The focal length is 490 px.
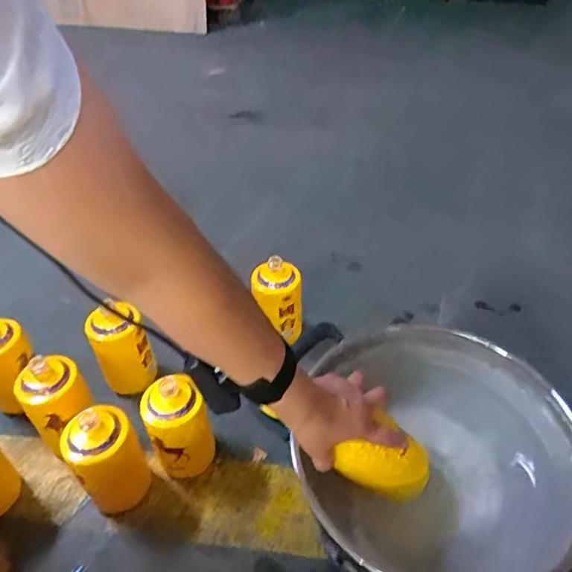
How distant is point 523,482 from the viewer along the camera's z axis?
0.61m

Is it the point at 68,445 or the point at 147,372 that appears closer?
the point at 68,445

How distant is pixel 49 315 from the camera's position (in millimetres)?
1196

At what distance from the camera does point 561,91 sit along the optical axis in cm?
39.2

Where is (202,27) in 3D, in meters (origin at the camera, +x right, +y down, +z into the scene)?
(-0.412, -1.269, 2.407)

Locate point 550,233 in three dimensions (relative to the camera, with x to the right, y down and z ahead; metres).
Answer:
(0.407, -0.081, 0.753)

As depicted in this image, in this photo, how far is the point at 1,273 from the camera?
3.875 ft

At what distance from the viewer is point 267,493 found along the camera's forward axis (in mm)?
740

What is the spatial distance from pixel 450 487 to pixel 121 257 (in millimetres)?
555

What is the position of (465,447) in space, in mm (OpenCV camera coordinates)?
(249, 225, 679)

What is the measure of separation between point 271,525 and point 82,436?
0.30 m

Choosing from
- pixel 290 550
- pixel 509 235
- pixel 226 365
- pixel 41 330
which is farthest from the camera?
pixel 41 330

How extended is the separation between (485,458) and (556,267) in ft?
1.18

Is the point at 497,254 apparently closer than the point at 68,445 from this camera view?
No

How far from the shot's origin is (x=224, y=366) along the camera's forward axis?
1.355 feet

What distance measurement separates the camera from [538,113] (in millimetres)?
439

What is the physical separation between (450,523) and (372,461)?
0.497 feet

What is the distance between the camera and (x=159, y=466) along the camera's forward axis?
0.78 meters

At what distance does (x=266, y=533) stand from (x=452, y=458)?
0.29 metres

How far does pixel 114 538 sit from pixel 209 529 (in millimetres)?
142

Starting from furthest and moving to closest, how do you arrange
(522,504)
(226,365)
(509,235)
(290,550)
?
(509,235)
(290,550)
(522,504)
(226,365)

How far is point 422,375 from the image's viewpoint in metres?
0.72

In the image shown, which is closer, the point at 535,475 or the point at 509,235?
the point at 535,475
